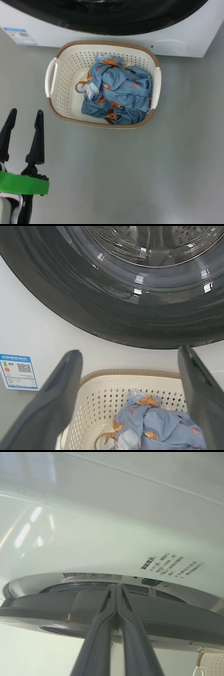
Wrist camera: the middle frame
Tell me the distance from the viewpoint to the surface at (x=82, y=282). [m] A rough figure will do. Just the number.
0.36
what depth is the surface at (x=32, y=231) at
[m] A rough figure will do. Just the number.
0.31
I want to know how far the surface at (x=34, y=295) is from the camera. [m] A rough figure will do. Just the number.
0.37
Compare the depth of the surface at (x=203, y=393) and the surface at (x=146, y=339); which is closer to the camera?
surface at (x=203, y=393)
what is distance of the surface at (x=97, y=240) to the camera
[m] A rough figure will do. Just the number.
0.36
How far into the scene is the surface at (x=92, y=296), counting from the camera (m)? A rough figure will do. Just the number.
0.37
